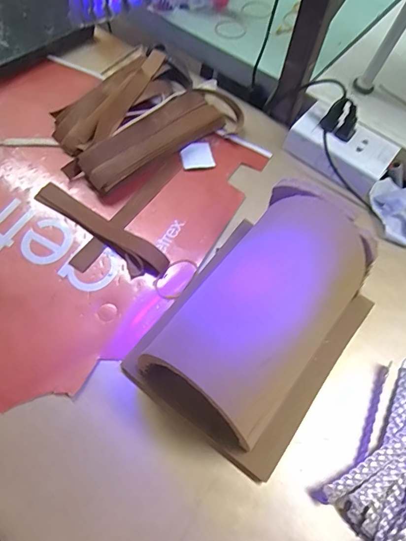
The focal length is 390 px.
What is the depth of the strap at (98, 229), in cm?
42.8
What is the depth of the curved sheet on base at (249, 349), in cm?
33.6
